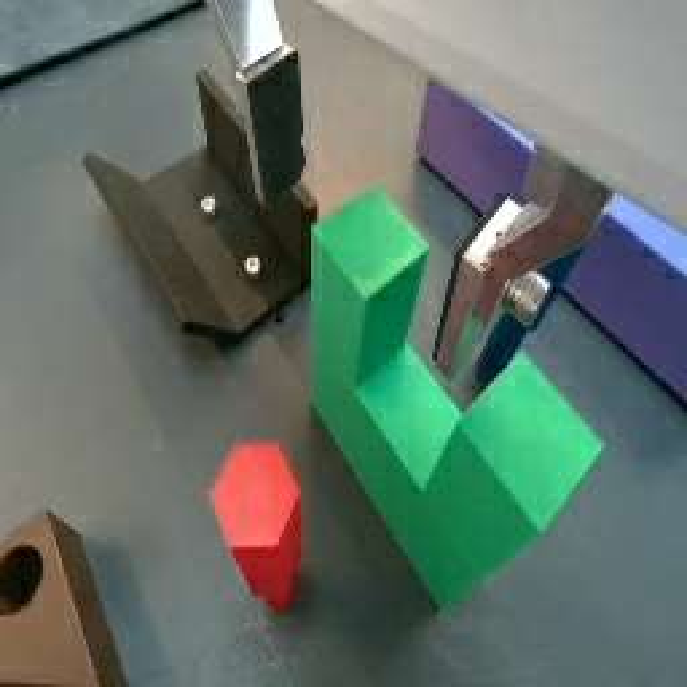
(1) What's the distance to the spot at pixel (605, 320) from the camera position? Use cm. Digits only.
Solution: 25.4
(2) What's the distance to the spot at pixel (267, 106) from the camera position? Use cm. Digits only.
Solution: 14.1
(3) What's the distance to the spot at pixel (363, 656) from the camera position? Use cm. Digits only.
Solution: 18.0
